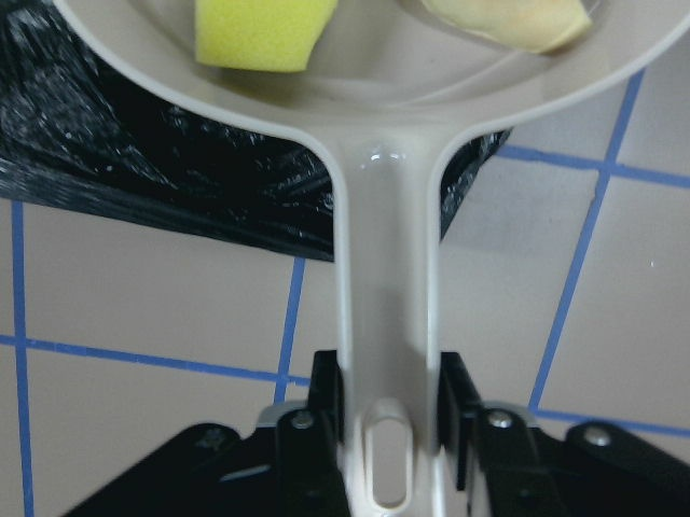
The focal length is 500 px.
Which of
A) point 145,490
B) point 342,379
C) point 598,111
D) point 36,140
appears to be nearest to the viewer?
point 145,490

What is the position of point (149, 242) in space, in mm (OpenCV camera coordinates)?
(-171, -12, 421)

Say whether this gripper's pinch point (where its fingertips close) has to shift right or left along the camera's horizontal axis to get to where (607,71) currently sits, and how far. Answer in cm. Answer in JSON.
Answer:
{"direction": "right", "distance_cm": 6.4}

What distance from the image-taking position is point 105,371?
1.489 feet

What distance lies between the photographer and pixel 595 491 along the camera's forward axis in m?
0.100

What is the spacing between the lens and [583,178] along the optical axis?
409mm

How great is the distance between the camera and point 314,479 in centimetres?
8.2

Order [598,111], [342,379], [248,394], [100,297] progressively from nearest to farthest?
[342,379]
[598,111]
[100,297]
[248,394]

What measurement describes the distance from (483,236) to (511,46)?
0.800ft

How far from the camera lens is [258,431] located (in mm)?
110

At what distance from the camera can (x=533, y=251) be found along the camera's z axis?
1.397ft

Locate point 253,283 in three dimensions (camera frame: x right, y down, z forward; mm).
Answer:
(-86, 23, 432)

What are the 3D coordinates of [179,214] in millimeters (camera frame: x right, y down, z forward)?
(-116, -28, 334)

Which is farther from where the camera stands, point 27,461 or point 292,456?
point 27,461

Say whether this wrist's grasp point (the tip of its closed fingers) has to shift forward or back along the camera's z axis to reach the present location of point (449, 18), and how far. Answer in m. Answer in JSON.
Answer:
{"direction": "forward", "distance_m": 0.030}

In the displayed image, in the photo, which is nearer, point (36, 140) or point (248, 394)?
point (36, 140)

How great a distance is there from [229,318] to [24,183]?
18.8 centimetres

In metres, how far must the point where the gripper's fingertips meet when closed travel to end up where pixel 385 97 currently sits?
0.107

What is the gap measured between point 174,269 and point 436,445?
333 mm

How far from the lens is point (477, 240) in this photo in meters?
0.422

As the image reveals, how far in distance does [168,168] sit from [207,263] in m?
0.116

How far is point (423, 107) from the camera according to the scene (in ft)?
0.615

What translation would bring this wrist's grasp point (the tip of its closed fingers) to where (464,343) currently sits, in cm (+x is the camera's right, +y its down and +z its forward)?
(8.7, 3.8, 29.1)

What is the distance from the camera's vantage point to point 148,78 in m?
0.148

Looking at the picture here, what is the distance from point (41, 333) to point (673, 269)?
0.552 metres

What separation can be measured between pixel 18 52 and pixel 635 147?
1.452 ft

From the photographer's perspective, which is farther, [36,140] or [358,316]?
[36,140]
